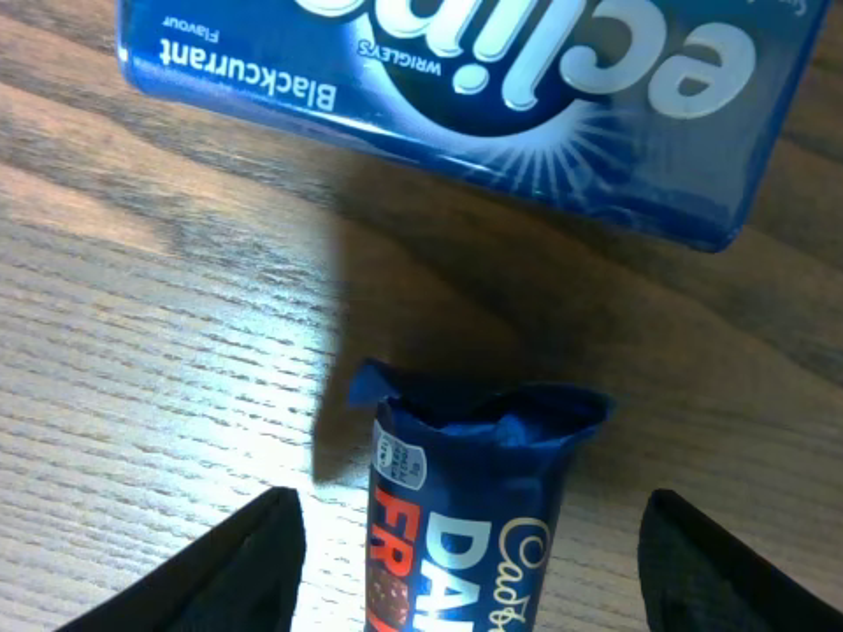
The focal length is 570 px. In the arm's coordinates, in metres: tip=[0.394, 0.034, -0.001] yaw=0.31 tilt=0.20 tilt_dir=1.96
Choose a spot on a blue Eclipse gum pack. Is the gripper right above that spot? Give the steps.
Blue Eclipse gum pack: at (596, 106)
Spot straight below the gripper: (460, 518)
Gap right in the image ≈ 0.015 m
Gap up in the image ≈ 0.063 m
Image right, in the arm's axes = (cos(yaw), sin(yaw)) = (cos(0.31), sin(0.31)) = (0.952, 0.305)
Image up, in the arm's axes = (-sin(yaw), cos(yaw)) = (-0.305, 0.952)
Move = gap right × image right + gap up × image up = 0.015 × (0.952, 0.305) + 0.063 × (-0.305, 0.952) = (-0.005, 0.065) m
Target = tip + move = (0.394, 0.034) + (-0.005, 0.065) = (0.389, 0.099) m
Distance to move = √((-0.005)² + 0.065²) = 0.065 m
Lined up (within 0.02 m)? 0.065 ≥ 0.02, so no
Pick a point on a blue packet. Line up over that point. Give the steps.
Blue packet: at (475, 445)
Spot straight below the gripper: (460, 518)
Gap right in the image ≈ 0.002 m
Gap up in the image ≈ 0.017 m
Image right, in the arm's axes = (cos(yaw), sin(yaw)) = (cos(0.31), sin(0.31)) = (0.952, 0.305)
Image up, in the arm's axes = (-sin(yaw), cos(yaw)) = (-0.305, 0.952)
Move = gap right × image right + gap up × image up = 0.002 × (0.952, 0.305) + 0.017 × (-0.305, 0.952) = (-0.003, 0.017) m
Target = tip + move = (0.394, 0.034) + (-0.003, 0.017) = (0.391, 0.051) m
Distance to move = √((-0.003)² + 0.017²) = 0.017 m
Lined up before the move (within 0.02 m)? 0.017 < 0.02, so yes
